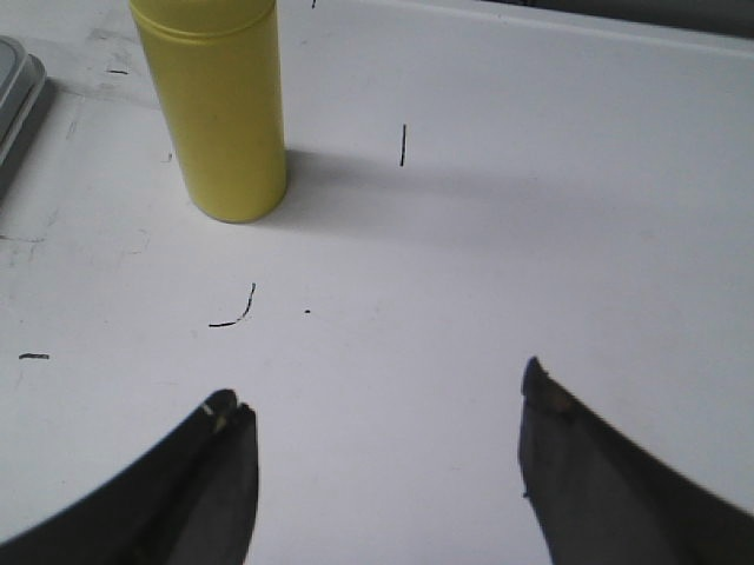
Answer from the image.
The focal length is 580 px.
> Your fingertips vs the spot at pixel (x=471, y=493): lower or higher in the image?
higher
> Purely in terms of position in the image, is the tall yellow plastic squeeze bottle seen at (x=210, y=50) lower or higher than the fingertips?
higher
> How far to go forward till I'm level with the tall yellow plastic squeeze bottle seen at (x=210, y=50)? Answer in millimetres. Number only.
168
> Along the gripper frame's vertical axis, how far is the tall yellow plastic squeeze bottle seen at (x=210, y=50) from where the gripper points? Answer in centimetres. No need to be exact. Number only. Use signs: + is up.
7
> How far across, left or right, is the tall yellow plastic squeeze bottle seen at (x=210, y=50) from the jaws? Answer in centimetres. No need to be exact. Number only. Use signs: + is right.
-7
